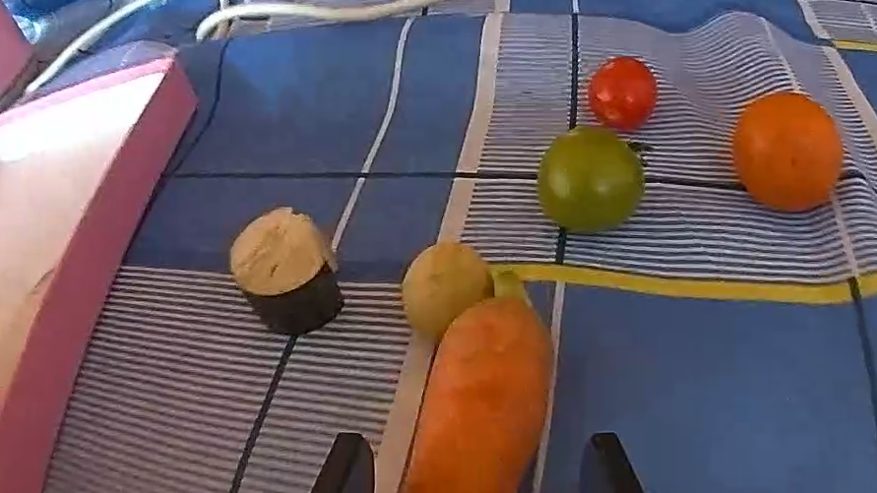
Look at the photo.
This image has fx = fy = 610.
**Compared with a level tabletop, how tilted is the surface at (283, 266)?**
12 degrees.

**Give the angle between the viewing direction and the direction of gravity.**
45 degrees.

